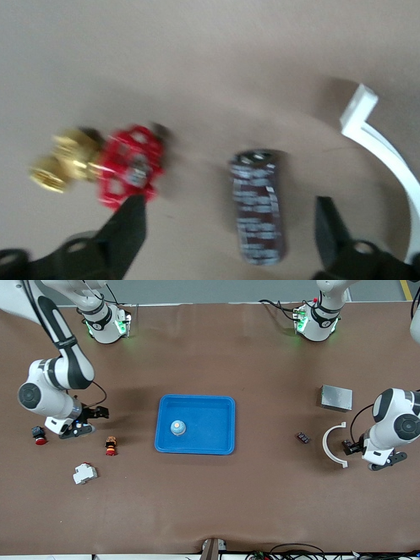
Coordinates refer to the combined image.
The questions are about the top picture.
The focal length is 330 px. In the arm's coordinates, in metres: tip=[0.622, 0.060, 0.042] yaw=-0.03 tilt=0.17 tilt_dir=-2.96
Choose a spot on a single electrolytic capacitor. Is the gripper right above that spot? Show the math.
Single electrolytic capacitor: at (257, 205)
Going straight down, the gripper lands at: (237, 201)
Offset right in the image ≈ 0.011 m
Offset up in the image ≈ -0.002 m
Image right, in the arm's axes = (cos(yaw), sin(yaw)) = (cos(-0.03), sin(-0.03)) = (1.000, -0.030)
Image up, in the arm's axes = (-sin(yaw), cos(yaw)) = (0.030, 1.000)
Move = offset right × image right + offset up × image up = 0.011 × (1.000, -0.030) + (-0.002) × (0.030, 1.000) = (0.011, -0.002) m
New position = tip + move = (0.622, 0.060) + (0.011, -0.002) = (0.633, 0.058) m
Distance to move = √(0.011² + (-0.002)²) = 0.011 m
Lined up (within 0.02 m)? 0.011 < 0.02, so yes
